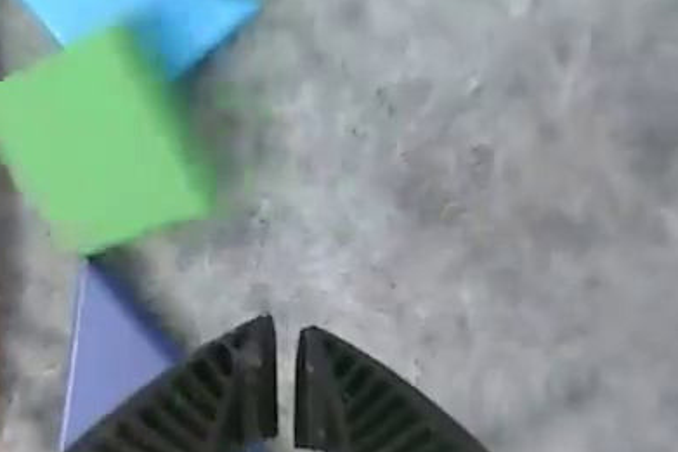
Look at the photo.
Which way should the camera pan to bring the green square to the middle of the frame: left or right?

Left.

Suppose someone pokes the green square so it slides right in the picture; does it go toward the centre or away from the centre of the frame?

Toward the centre.

